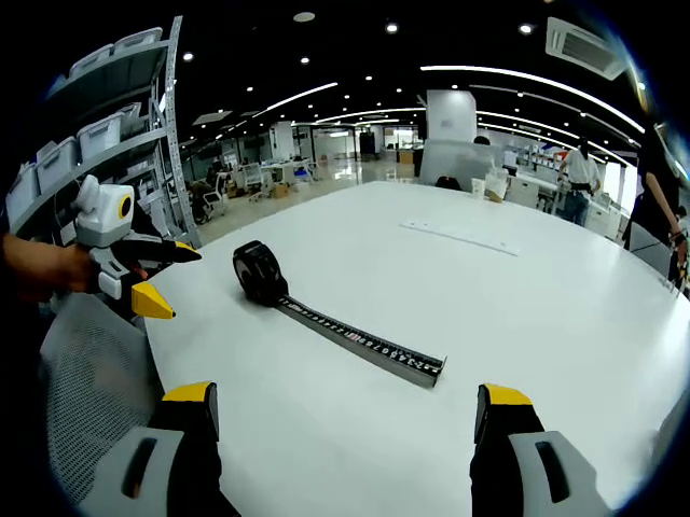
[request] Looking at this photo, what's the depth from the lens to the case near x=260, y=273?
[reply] about 29.3 cm
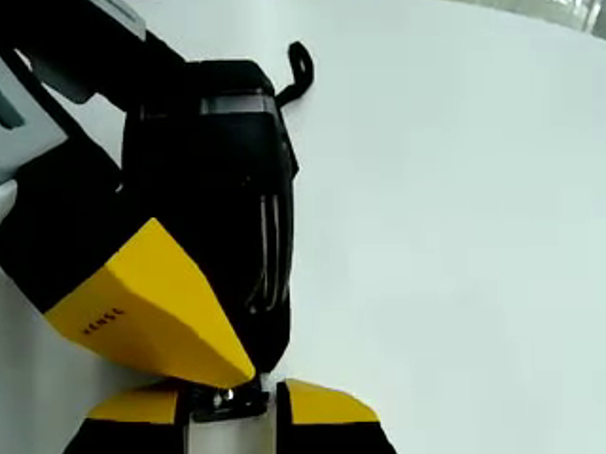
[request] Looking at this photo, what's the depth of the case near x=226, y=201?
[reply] about 9.0 cm
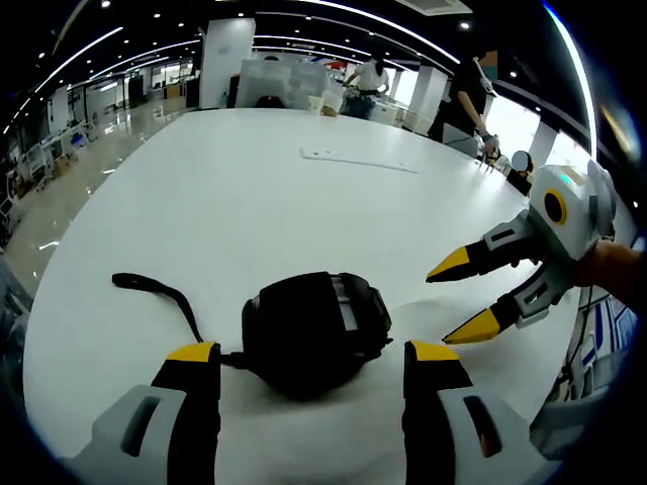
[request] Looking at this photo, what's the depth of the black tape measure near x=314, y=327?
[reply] about 9.1 cm
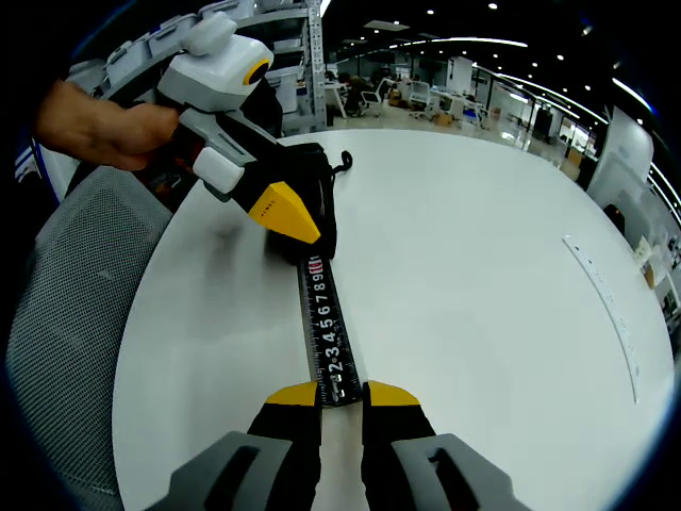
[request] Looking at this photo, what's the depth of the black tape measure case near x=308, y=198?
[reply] about 16.1 cm
